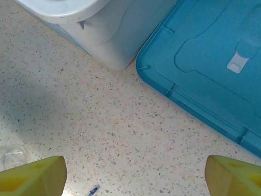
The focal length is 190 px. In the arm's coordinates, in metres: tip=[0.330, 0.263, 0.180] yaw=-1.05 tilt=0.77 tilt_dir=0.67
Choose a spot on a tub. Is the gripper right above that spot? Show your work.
Tub: at (88, 11)
Where the gripper would land: (152, 157)
Offset right in the image: about -0.030 m
Offset up in the image: about 0.093 m
Image right, in the arm's axes = (cos(yaw), sin(yaw)) = (cos(-1.05), sin(-1.05)) = (0.498, -0.867)
Image up, in the arm's axes = (-sin(yaw), cos(yaw)) = (0.867, 0.498)
Move = offset right * image right + offset up * image up = -0.030 * (0.498, -0.867) + 0.093 * (0.867, 0.498) = (0.066, 0.072) m
Target = tip + move = (0.330, 0.263) + (0.066, 0.072) = (0.396, 0.335) m
Length of the move = sqrt(0.066^2 + 0.072^2) = 0.098 m
Lined up (within 0.02 m)? 0.098 >= 0.02, so no
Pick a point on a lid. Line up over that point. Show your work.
Lid: at (228, 49)
Where the gripper would land: (152, 157)
Offset right in the image: about 0.113 m
Offset up in the image: about 0.145 m
Image right, in the arm's axes = (cos(yaw), sin(yaw)) = (cos(-1.05), sin(-1.05)) = (0.498, -0.867)
Image up, in the arm's axes = (-sin(yaw), cos(yaw)) = (0.867, 0.498)
Move = offset right * image right + offset up * image up = 0.113 * (0.498, -0.867) + 0.145 * (0.867, 0.498) = (0.182, -0.026) m
Target = tip + move = (0.330, 0.263) + (0.182, -0.026) = (0.512, 0.237) m
Length of the move = sqrt(0.182^2 + (-0.026)^2) = 0.184 m
Lined up before the move (within 0.02 m)? 0.184 >= 0.02, so no
